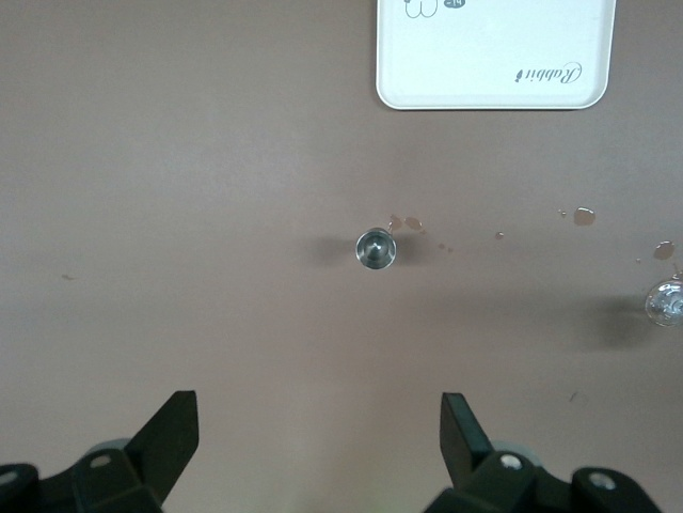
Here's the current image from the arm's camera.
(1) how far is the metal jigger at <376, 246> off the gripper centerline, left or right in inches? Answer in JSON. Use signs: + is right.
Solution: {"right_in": 2}
